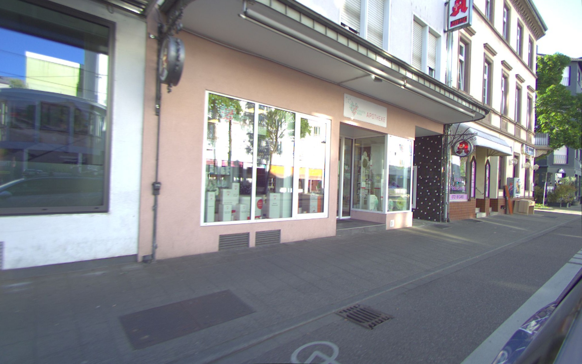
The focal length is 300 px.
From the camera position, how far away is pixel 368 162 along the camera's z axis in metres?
9.91

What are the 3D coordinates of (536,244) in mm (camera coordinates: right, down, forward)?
(6469, 1655, 7787)

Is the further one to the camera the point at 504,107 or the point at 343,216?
the point at 504,107

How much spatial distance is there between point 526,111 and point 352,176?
15.8 meters

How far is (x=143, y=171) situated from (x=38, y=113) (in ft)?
4.77

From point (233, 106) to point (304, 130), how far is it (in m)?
2.79

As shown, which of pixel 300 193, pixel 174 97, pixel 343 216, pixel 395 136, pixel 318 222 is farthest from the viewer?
pixel 395 136

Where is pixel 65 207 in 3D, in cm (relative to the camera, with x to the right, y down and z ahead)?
(-286, 37, 389)

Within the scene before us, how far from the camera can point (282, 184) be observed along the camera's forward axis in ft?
21.1

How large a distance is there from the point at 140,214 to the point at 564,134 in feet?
95.7

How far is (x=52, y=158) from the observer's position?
411cm

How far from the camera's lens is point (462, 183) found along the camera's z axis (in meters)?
13.0

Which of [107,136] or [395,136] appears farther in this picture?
[395,136]

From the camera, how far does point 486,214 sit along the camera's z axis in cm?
1382

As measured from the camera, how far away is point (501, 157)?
50.7 ft

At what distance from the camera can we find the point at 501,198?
15.3 meters

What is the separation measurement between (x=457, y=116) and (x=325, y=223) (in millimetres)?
6674

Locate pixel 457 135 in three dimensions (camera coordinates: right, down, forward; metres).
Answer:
(6.40, -1.56, 11.27)

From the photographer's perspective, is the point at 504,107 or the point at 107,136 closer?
the point at 107,136

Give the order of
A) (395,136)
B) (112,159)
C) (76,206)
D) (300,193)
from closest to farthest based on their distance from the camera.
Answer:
(76,206) → (112,159) → (300,193) → (395,136)

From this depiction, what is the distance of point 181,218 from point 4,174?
219 cm

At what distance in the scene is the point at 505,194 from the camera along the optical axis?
52.4 feet

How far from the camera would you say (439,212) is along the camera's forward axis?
11.2 meters
